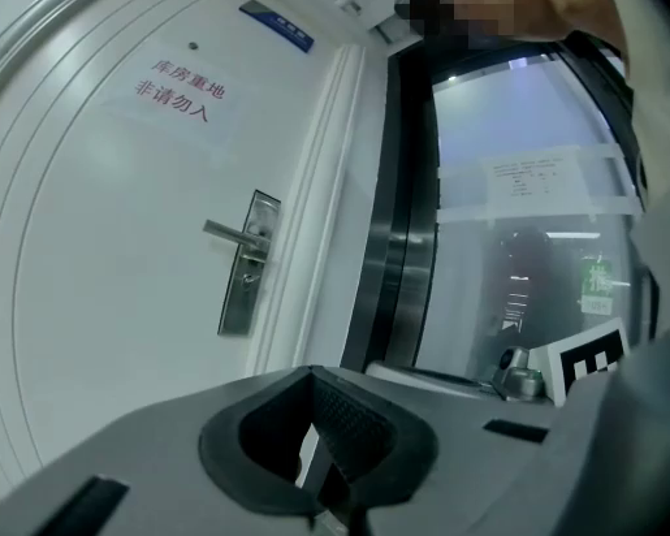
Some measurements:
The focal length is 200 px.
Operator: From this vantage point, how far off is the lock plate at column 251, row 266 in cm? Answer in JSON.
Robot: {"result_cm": 39.8}
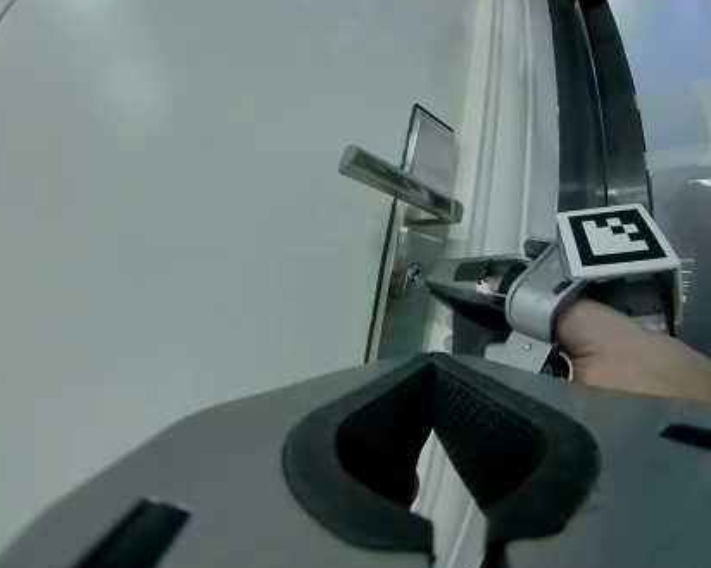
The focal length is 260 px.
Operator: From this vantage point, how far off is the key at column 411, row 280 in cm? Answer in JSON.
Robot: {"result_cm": 27.0}
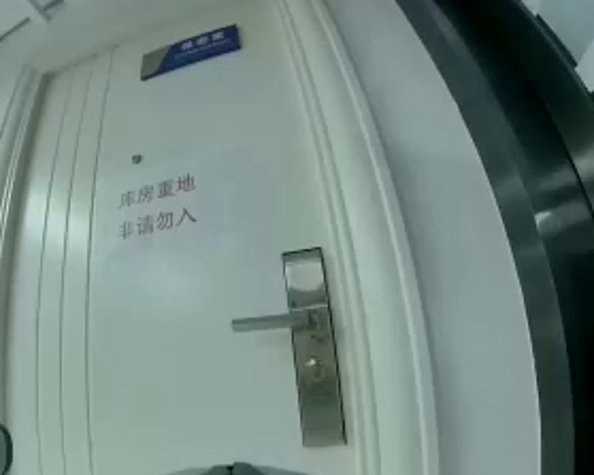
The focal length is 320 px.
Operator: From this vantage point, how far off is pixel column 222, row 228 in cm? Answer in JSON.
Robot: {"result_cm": 61.3}
